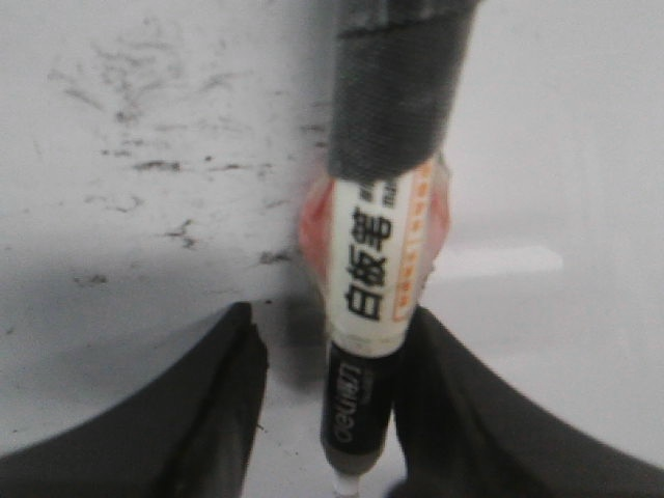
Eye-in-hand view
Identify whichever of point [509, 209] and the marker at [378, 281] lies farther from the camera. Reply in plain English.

Of point [509, 209] and the marker at [378, 281], the more distant from the viewpoint is point [509, 209].

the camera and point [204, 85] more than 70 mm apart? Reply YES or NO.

YES

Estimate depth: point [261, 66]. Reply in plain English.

The distance from the camera to point [261, 66] is 91 mm.

